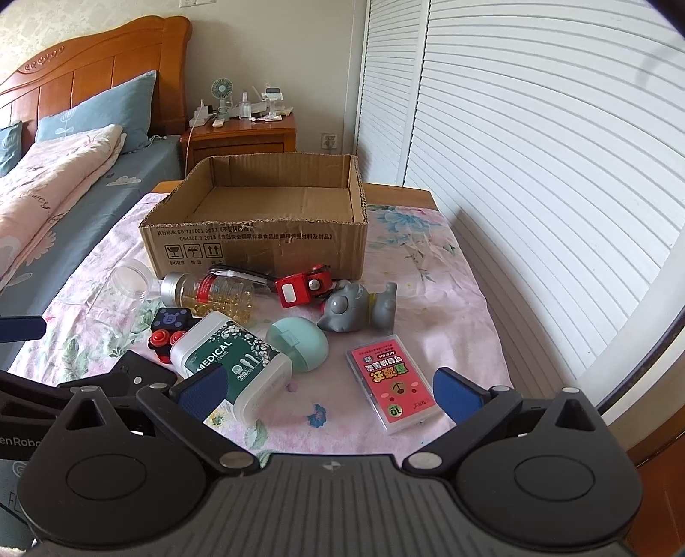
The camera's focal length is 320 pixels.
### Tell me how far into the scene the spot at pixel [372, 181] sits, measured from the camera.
51.7 in

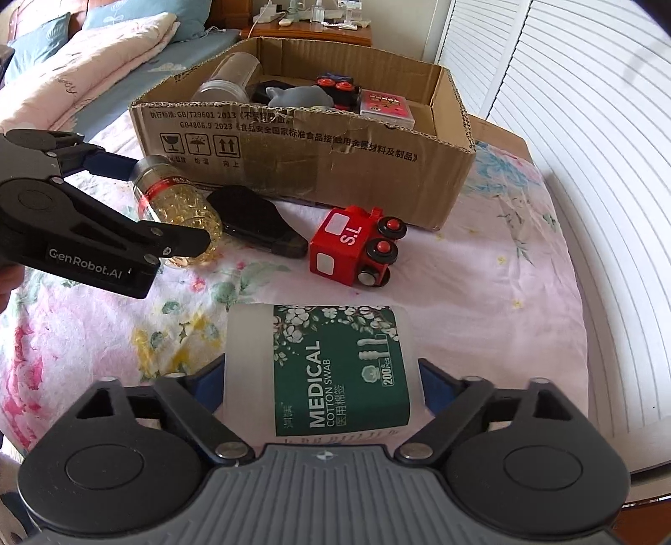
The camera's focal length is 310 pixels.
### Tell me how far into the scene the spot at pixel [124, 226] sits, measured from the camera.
4.6 in

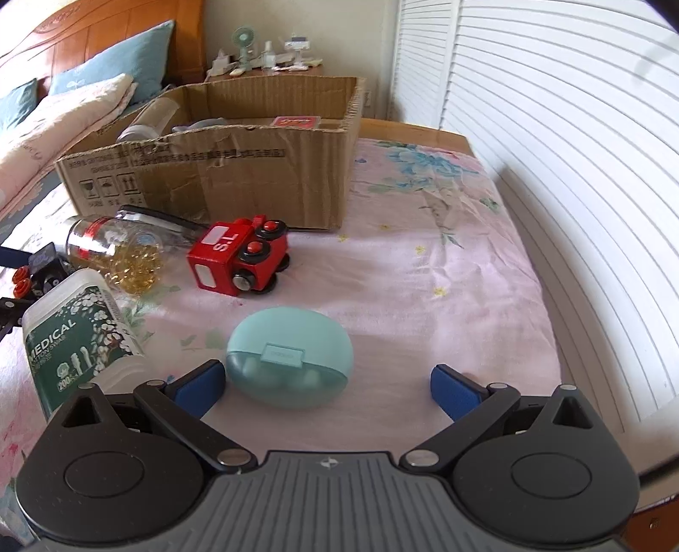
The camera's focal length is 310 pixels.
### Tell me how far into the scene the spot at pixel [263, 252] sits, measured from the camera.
6.7 in

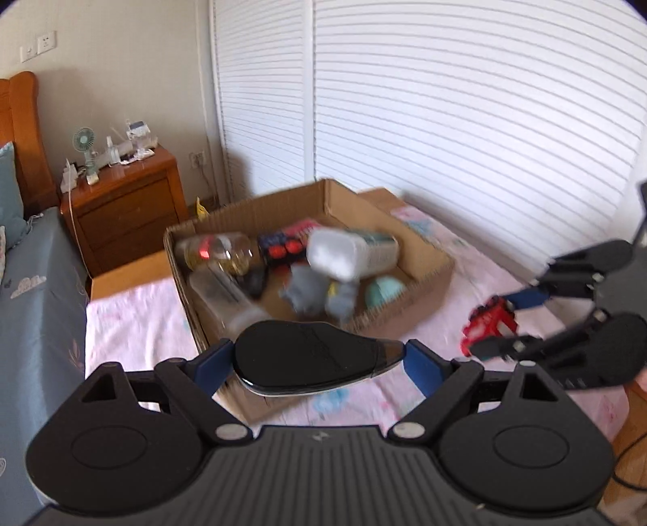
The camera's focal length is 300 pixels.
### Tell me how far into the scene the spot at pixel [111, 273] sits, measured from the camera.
15.5 in

